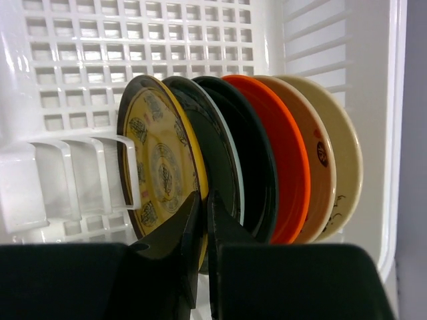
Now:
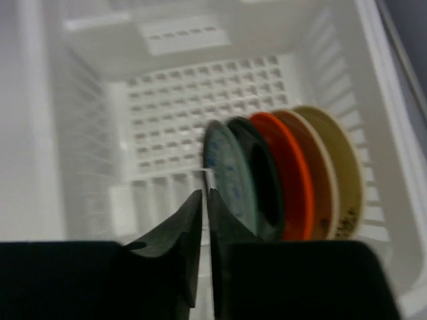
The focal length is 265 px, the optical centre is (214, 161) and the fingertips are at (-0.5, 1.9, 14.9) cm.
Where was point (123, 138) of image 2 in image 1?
[14, 70]
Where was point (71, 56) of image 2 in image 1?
out of view
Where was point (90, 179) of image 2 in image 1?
out of view
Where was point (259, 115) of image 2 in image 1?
[239, 78]
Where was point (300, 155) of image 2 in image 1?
[301, 140]
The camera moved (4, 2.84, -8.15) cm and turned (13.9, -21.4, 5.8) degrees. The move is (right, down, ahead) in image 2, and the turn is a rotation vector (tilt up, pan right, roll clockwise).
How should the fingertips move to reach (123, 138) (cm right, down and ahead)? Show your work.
Same point in image 1: (14, 70)
Lens distortion: small
Corrected for the turn = (14, 70) rotated by (-13.9, 21.4, -5.8) degrees = (141, 159)
Shift in y = 159 - 138 = 21 px
Pixels from centre = 159 - 161 = -2 px
Depth = (focal length · move down - pixels from centre · move ahead) / shift = (265 · 2.84 - (-2) · (-8.15)) / 21 = (752.6 - 16.3) / 21 = 736.3 / 21 = 35.1 cm
Right of the camera ≈ -12.2 cm
Down from the camera ≈ -3.1 cm
From the fingertips = (right, down, depth) - fingertips = (-12.2, -3.1, 35.1) - (-0.5, 1.9, 14.9) = (-11.7, -5.0, 20.2) cm
Between the fingers? no
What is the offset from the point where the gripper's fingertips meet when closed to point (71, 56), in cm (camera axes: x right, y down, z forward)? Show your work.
Same point in image 1: out of view, so can't triangulate
Estimated depth ≈ 26.9 cm
Right of the camera ≈ -14.7 cm
Down from the camera ≈ -10.9 cm
From the fingertips = (right, down, depth) - fingertips = (-14.7, -10.9, 26.9) - (-0.5, 1.9, 14.9) = (-14.2, -12.8, 12.0) cm
Between the fingers? no
